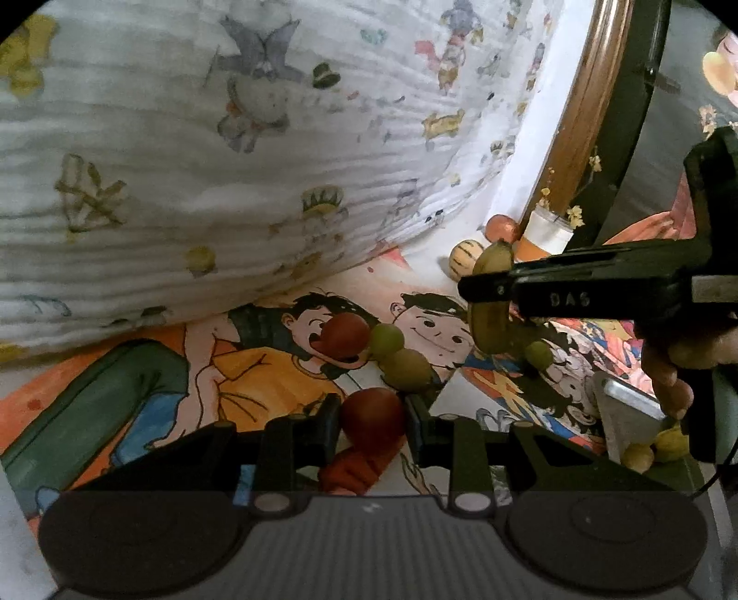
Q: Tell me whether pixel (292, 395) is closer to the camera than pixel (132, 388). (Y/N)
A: N
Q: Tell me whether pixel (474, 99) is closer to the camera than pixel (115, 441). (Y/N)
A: N
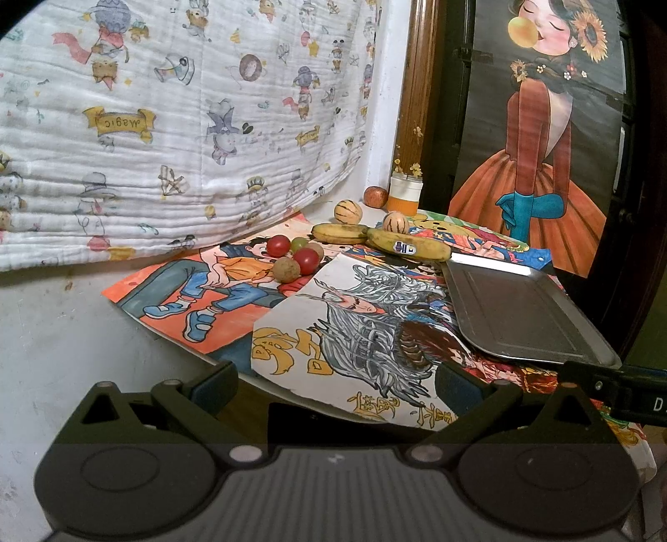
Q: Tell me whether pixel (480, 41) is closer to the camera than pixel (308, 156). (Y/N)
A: N
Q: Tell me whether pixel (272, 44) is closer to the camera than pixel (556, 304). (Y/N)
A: Y
